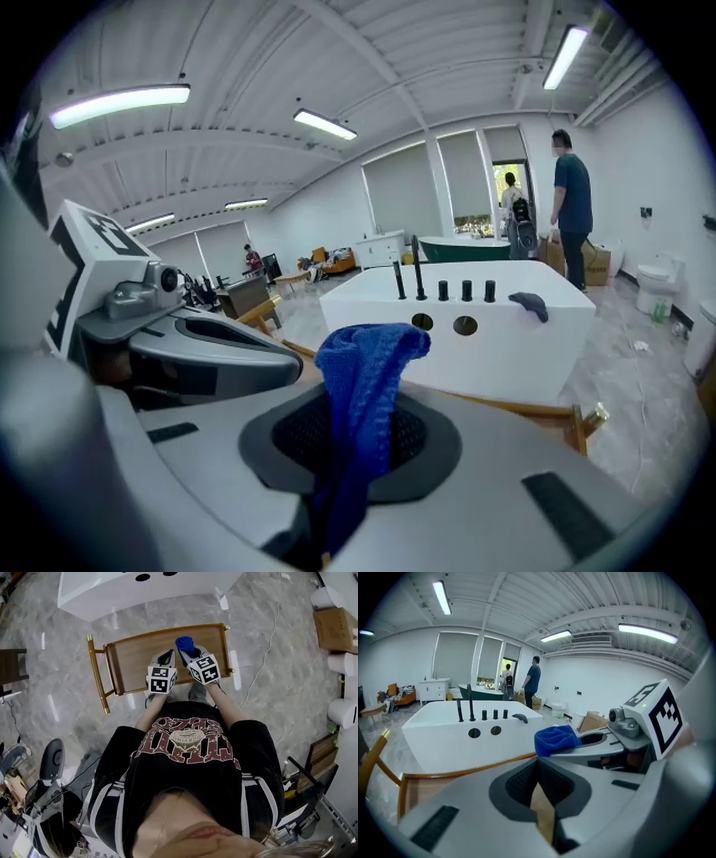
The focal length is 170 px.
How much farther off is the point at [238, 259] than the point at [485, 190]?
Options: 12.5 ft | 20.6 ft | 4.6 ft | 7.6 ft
7.6 ft
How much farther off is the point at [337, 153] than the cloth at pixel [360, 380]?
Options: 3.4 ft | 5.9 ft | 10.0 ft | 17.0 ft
10.0 ft
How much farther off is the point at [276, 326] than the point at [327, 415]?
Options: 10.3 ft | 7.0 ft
7.0 ft
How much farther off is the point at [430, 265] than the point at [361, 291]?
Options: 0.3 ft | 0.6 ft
0.6 ft
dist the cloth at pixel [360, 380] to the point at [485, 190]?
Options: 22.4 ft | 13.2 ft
13.2 ft
